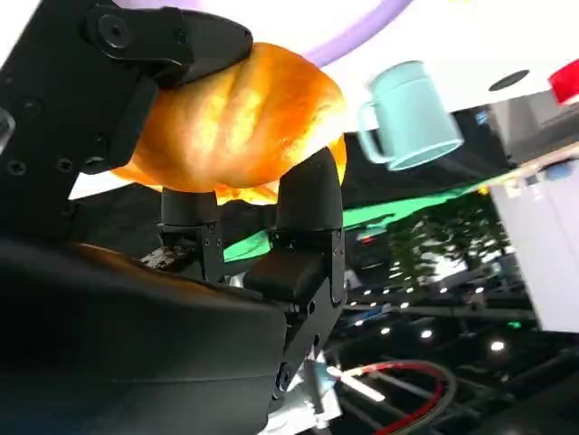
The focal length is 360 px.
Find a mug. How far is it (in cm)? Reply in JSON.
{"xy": [419, 131], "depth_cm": 34.3}
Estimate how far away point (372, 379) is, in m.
4.622
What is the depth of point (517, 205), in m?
2.339
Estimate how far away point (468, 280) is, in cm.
412.6
